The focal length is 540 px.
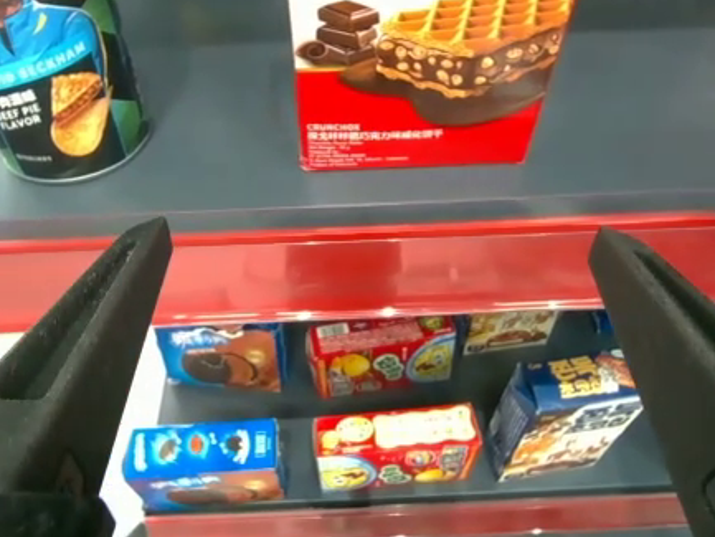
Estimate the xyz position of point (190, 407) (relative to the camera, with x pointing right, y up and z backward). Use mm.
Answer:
(-174, -145, -555)

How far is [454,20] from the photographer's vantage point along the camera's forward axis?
179 mm

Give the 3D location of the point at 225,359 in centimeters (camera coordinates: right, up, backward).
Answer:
(-13.3, -9.2, -54.1)

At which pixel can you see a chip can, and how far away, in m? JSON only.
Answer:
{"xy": [32, 60], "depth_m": 0.187}

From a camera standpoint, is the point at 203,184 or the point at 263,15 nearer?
the point at 203,184

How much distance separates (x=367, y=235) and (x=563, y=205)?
0.258 feet

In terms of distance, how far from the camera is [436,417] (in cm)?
47.4

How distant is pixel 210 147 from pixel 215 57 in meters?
0.08

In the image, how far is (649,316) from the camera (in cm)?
10.4

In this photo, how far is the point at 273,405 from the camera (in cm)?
55.8

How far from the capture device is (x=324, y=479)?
479mm

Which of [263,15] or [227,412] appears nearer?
[263,15]

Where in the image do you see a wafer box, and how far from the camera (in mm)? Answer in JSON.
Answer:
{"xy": [428, 60], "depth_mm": 190}

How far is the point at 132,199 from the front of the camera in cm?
21.6

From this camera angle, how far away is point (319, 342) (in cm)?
51.1

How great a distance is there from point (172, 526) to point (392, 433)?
8.94 inches

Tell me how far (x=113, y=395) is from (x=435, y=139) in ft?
0.53

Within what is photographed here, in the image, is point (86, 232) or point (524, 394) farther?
point (524, 394)

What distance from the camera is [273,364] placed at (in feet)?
1.78
